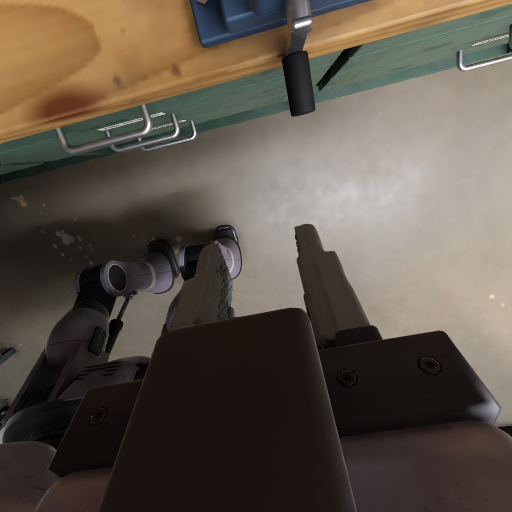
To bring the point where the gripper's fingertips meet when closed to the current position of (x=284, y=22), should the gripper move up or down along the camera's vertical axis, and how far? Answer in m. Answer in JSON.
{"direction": "up", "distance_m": 0.190}

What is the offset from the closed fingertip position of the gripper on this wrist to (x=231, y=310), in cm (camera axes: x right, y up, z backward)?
(-1.5, -2.7, 1.8)

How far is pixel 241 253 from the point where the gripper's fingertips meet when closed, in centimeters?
109.9

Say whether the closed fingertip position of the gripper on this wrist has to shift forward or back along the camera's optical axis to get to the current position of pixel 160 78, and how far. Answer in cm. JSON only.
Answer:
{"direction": "forward", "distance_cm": 9.9}

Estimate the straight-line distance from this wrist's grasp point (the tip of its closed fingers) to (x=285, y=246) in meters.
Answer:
1.086

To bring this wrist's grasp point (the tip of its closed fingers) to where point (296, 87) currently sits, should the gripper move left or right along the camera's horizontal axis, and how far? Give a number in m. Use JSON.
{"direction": "right", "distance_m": 0.031}

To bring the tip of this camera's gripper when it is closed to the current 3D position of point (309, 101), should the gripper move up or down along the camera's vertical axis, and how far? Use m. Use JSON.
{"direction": "up", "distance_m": 0.131}

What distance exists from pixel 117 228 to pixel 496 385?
6.593ft

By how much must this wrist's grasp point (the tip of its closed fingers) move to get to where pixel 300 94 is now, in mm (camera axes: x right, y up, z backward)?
(34, 135, -80)

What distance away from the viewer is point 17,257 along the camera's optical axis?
4.275 ft

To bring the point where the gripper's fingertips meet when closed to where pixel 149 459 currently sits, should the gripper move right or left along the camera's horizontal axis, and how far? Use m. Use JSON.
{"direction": "left", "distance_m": 0.017}

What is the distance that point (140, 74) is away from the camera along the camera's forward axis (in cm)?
25.7

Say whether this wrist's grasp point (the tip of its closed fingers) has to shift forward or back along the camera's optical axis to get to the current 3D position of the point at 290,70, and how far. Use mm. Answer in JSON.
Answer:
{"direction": "forward", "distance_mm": 75}

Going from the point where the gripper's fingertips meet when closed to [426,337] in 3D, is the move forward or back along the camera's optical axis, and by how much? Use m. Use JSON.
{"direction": "back", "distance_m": 0.091}

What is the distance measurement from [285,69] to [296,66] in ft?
0.034

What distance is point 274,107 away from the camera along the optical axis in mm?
940

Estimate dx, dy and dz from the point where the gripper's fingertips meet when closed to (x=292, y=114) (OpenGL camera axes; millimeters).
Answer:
(29, 124, -91)

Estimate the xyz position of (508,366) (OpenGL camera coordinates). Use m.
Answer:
(1.257, -0.550, -1.416)

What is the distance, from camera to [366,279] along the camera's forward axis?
4.192ft

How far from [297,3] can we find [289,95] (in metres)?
0.068
